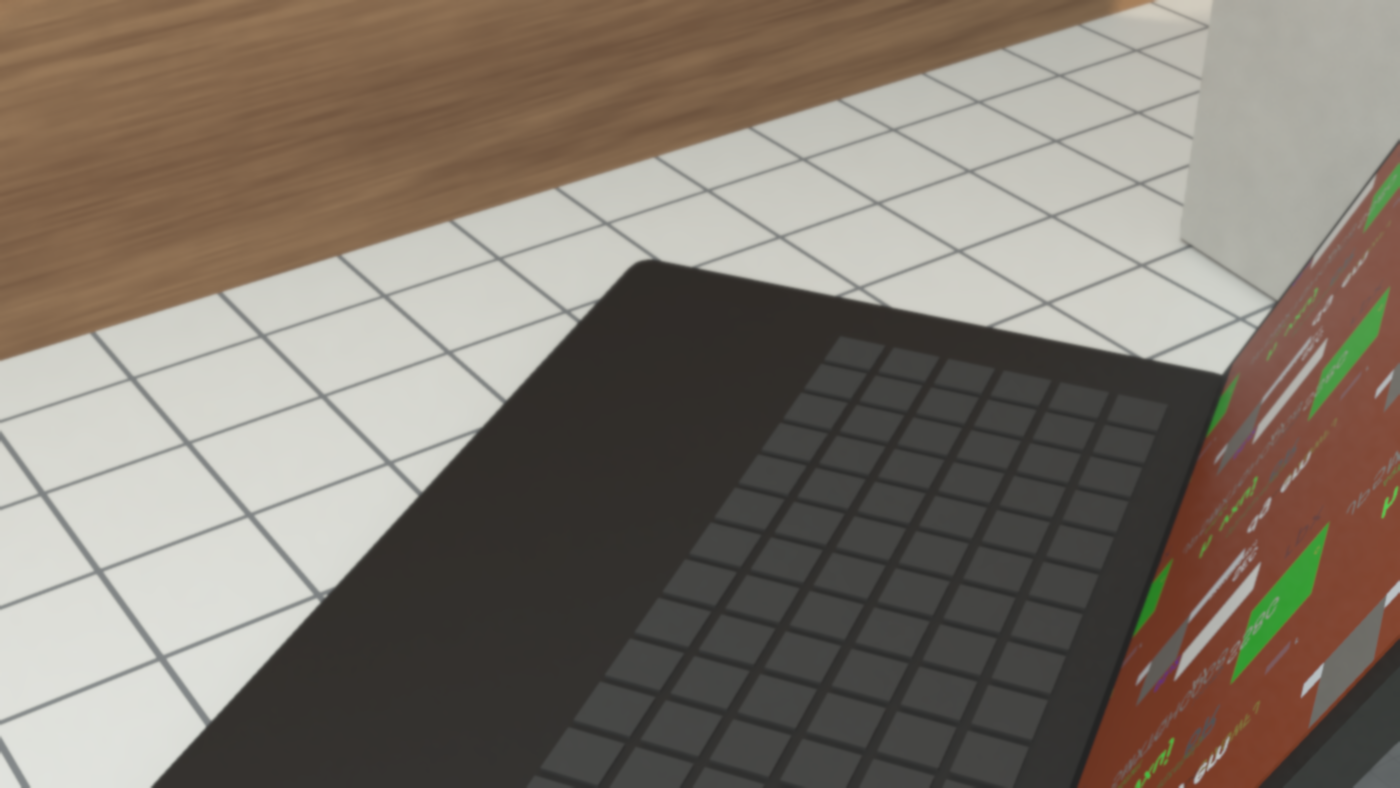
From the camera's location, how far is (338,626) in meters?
0.54

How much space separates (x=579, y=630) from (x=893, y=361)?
0.550 feet

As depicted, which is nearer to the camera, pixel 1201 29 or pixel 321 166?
pixel 321 166

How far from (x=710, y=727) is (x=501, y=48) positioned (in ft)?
1.10

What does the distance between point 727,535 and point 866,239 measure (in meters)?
0.22

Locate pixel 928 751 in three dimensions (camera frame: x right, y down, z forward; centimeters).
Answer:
(5.8, 9.0, 49.8)

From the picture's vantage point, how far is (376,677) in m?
0.52

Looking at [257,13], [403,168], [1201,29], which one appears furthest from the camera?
[1201,29]

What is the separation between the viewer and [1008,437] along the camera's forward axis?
2.026 ft

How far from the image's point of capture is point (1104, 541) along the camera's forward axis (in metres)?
0.57

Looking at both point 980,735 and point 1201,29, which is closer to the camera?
point 980,735

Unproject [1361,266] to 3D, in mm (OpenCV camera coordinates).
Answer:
(175, -34, 521)

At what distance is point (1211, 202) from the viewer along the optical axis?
73.0 centimetres

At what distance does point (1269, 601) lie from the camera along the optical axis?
400 millimetres

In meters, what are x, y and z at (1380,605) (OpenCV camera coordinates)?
(0.112, 0.035, 0.325)

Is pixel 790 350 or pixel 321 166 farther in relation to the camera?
pixel 321 166

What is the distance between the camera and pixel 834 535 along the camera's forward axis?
0.57 meters

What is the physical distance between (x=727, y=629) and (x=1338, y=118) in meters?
0.29

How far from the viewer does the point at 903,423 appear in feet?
2.05

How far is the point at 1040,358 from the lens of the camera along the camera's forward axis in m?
0.66

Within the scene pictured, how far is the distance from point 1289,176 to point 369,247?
0.34m

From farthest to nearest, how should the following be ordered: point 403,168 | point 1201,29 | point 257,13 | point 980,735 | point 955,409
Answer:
1. point 1201,29
2. point 403,168
3. point 257,13
4. point 955,409
5. point 980,735
